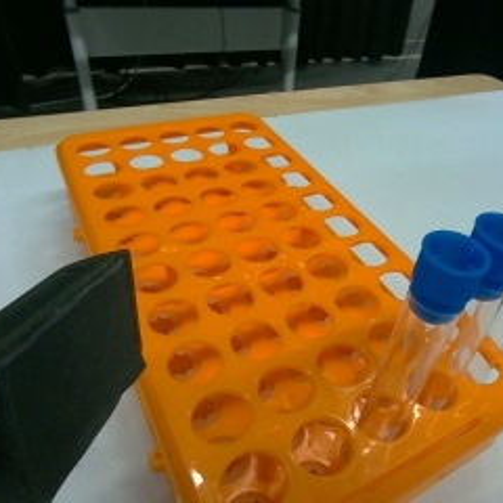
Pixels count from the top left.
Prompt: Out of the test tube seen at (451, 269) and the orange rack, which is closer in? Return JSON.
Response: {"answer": "test tube"}

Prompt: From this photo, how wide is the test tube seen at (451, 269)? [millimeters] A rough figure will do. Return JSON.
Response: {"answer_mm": 15}

